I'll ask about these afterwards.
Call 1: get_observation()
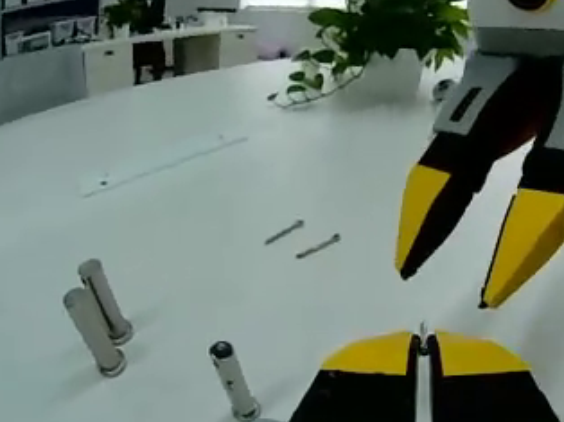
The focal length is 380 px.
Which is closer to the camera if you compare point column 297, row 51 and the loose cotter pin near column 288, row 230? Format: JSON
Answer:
{"answer": "loose cotter pin near column 288, row 230"}
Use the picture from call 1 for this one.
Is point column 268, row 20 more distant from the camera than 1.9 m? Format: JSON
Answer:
{"answer": true}
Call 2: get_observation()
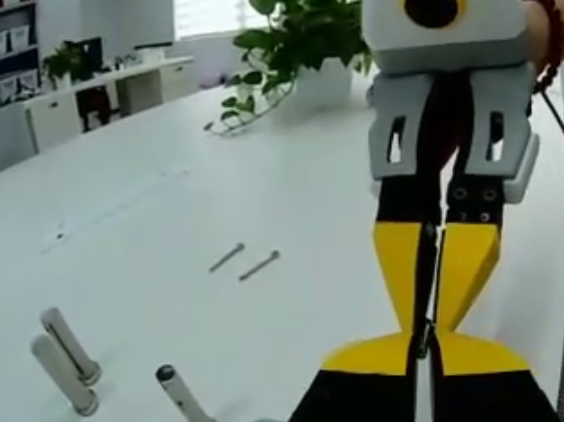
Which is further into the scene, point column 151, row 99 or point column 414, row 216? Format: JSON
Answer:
{"answer": "point column 151, row 99"}
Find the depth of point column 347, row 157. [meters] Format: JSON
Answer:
{"answer_m": 0.61}
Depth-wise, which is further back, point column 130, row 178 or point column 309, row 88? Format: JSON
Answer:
{"answer": "point column 309, row 88"}
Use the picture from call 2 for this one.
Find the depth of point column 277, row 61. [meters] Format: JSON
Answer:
{"answer_m": 0.81}
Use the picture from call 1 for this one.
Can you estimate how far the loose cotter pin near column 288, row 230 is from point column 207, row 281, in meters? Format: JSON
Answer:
{"answer_m": 0.11}
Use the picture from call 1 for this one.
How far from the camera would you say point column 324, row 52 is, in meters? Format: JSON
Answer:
{"answer_m": 0.78}
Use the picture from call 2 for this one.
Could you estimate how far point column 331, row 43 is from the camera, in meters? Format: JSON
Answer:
{"answer_m": 0.77}
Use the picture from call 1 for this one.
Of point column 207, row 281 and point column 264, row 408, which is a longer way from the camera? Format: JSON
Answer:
{"answer": "point column 207, row 281"}
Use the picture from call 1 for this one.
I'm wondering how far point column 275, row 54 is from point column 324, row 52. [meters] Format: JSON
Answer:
{"answer_m": 3.08}
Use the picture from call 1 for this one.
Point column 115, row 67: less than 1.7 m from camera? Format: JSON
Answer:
{"answer": false}
